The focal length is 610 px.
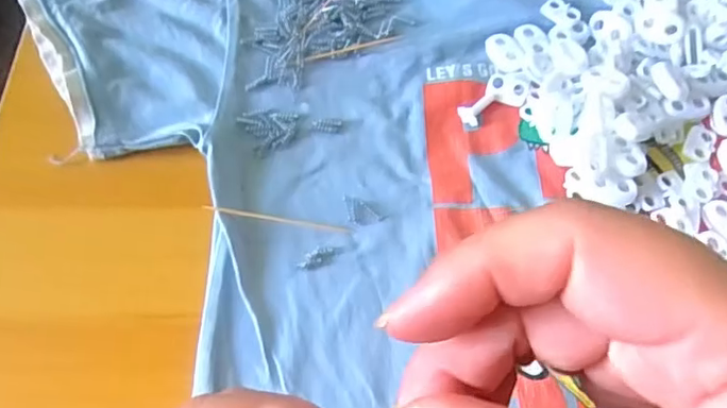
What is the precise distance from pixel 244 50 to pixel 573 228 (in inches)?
8.95

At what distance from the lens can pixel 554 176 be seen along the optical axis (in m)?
0.268

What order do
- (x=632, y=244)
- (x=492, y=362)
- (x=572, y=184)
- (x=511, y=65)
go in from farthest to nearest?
(x=511, y=65) > (x=572, y=184) > (x=492, y=362) > (x=632, y=244)

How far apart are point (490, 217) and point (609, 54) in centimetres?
10.2

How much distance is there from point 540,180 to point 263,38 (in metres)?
0.149

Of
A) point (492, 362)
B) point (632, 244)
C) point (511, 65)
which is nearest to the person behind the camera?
point (632, 244)

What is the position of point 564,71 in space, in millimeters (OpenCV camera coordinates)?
(94, -62, 284)

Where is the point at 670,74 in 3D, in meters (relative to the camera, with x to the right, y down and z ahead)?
(0.141, -0.059, 0.279)

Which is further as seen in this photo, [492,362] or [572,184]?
[572,184]

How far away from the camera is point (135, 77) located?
0.286m

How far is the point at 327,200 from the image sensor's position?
0.861ft

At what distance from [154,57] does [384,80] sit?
0.365ft

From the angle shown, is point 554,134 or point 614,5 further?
point 614,5

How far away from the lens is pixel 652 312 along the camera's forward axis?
99 mm

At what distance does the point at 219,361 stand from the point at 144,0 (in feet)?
0.624

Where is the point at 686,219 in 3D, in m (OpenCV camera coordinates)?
(0.135, 0.006, 0.254)

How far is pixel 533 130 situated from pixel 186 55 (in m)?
0.169

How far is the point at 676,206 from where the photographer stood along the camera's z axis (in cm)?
25.9

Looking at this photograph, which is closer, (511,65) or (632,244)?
(632,244)

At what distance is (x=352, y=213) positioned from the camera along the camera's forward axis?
10.24 inches

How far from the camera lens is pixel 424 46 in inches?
11.77

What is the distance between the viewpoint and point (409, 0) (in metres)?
0.312

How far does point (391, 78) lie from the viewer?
0.959 ft
